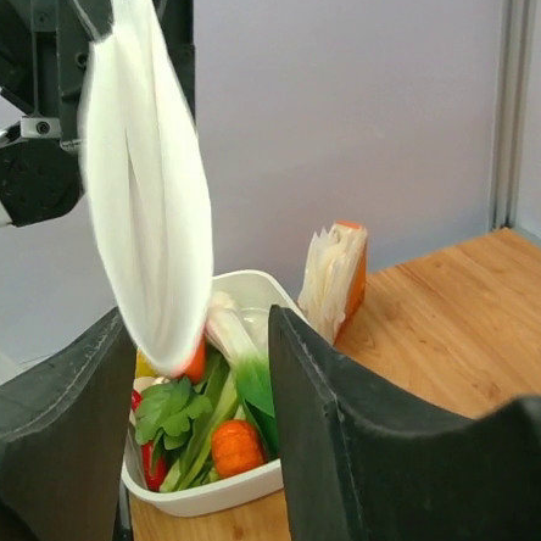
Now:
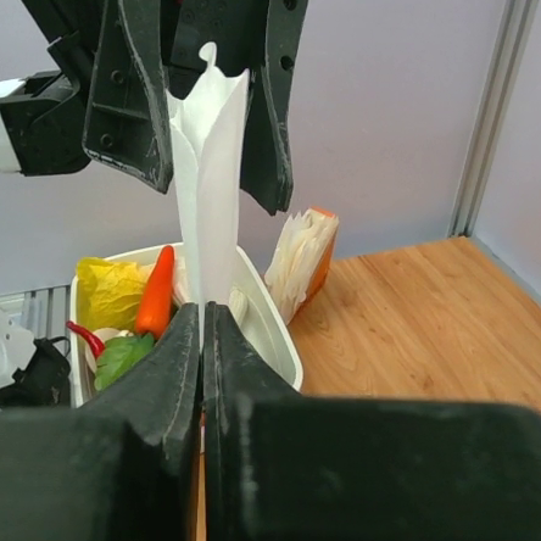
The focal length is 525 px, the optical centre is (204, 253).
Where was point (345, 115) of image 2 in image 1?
[356, 122]
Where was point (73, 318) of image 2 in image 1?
hidden
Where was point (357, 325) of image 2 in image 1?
[406, 339]
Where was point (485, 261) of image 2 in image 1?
[534, 250]
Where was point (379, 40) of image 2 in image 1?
[378, 42]
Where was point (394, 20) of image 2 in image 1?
[389, 18]
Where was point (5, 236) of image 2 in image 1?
[32, 298]
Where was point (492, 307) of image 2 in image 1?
out of view
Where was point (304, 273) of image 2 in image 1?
[338, 292]
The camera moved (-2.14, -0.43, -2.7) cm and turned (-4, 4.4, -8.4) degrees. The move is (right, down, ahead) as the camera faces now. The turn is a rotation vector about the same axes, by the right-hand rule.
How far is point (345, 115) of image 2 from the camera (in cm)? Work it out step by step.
In image 1: (356, 122)
Lens distortion: small
With the camera's turn undone = (356, 122) rotated by (4, -4.4, 8.4) degrees = (336, 106)
Shift in x = 336 - 345 = -9 px, too small to triangulate
Depth by eye ≈ 82.8 cm
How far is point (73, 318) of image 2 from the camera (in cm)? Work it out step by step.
In image 1: hidden, so can't triangulate
Depth by eye ≈ 72.8 cm
